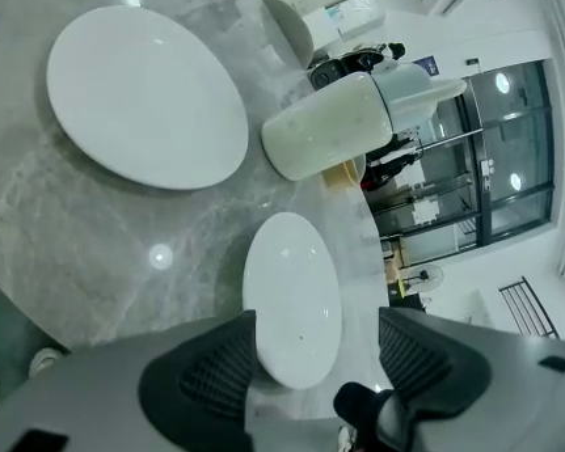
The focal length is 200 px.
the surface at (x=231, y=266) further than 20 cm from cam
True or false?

False.

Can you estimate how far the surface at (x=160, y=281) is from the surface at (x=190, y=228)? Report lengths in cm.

3.5 cm.

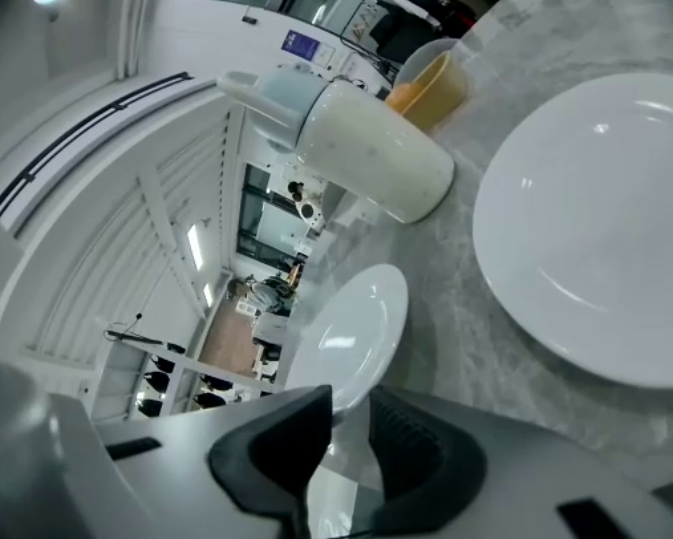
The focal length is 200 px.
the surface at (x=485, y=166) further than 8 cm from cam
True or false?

True.

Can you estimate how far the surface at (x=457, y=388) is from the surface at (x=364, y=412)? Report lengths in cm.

8.8 cm.

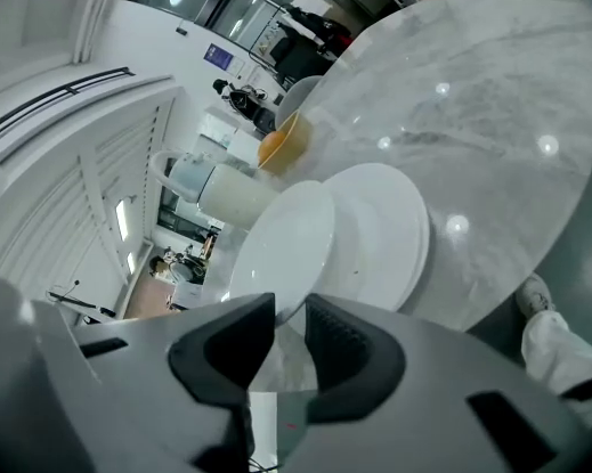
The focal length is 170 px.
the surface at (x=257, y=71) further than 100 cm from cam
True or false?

True.

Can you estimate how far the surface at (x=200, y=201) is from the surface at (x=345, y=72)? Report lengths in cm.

43.0 cm.

